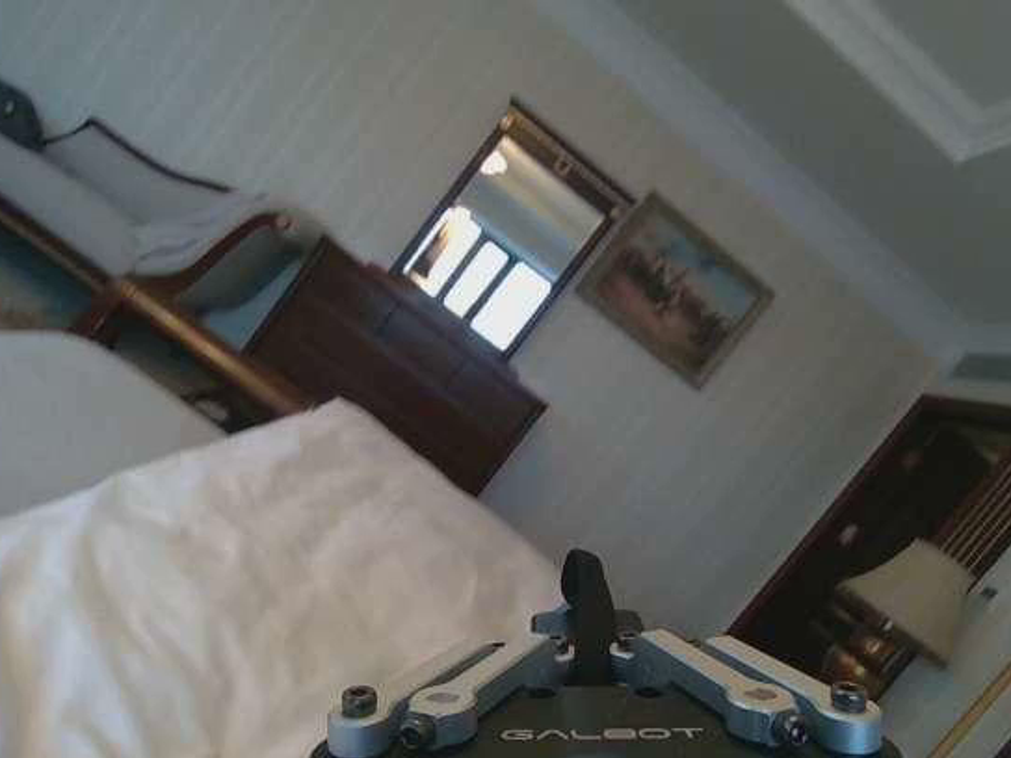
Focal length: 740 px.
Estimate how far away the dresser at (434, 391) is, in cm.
303.5
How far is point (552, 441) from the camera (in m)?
3.641
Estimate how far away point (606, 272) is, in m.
3.526
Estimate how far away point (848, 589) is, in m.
2.610
